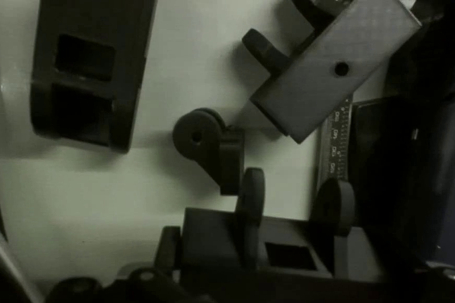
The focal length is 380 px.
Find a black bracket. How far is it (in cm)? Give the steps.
Location: (92, 33)
Endpoints: (34, 58), (142, 77)
Apparent span = sqrt((142 - 34)**2 + (77 - 58)**2) = 110 px
True span ~ 4.5 cm
Depth = focal length * true span / apparent span = 380 * 4.5 / 110 = 15.5 cm
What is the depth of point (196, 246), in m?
0.135
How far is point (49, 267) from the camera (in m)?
0.235
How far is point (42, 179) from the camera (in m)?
0.219
